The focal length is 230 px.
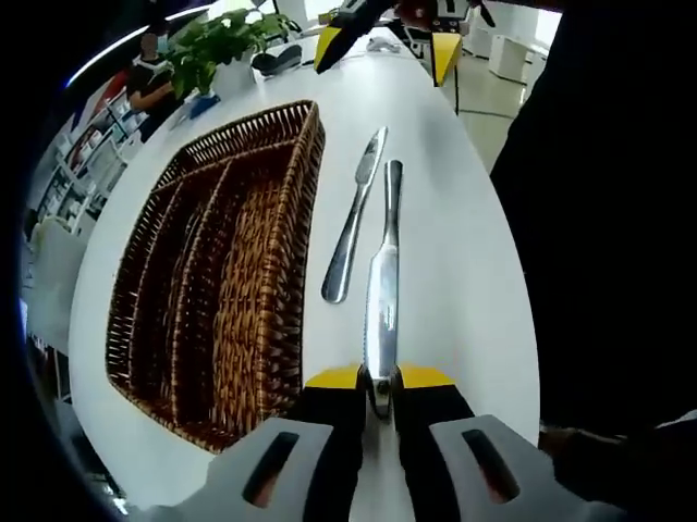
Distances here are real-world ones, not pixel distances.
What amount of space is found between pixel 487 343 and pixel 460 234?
0.303ft

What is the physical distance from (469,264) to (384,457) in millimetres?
163

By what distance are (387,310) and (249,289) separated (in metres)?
0.11

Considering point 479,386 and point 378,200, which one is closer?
point 479,386

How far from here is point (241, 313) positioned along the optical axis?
0.17m

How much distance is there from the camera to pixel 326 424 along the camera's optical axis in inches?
2.46

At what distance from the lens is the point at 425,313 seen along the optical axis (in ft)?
0.53

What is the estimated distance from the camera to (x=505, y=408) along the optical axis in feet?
0.40

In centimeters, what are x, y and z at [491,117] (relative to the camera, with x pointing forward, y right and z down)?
(142.3, 102.6, -125.3)

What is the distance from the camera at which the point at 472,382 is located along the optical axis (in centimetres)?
13.6

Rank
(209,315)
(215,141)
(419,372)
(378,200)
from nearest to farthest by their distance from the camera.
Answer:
(419,372)
(209,315)
(378,200)
(215,141)

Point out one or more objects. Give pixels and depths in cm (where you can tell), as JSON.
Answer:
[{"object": "potted plant", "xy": [211, 44]}, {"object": "steel knife", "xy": [383, 272], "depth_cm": 17.0}, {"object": "brown wicker basket", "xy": [285, 207], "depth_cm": 15.1}]

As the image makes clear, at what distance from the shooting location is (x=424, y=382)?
8.8 cm

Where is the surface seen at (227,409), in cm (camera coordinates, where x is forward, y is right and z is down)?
(13.2, -11.5, 11.5)

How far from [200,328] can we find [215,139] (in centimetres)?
27.5

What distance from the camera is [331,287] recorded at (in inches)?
6.88

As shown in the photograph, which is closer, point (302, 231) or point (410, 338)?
point (410, 338)

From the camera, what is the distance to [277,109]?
0.23 metres
